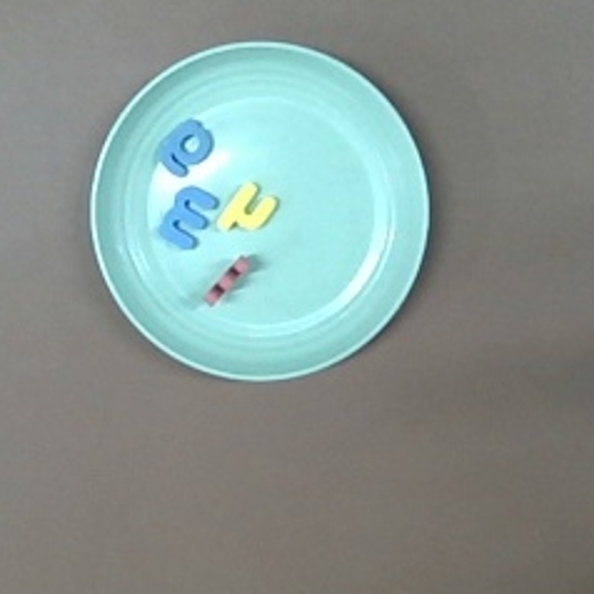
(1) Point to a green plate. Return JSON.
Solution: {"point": [345, 290]}
